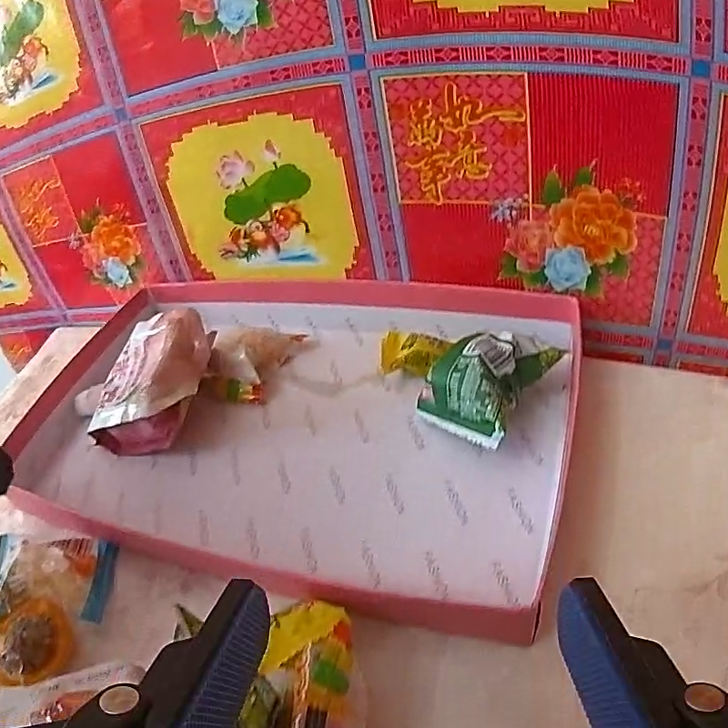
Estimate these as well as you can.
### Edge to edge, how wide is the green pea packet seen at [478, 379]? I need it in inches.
2.0 in

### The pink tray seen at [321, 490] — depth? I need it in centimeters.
23.9 cm

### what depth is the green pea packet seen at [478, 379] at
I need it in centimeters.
22.5 cm

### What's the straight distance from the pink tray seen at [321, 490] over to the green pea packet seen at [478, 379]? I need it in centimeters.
8.2 cm

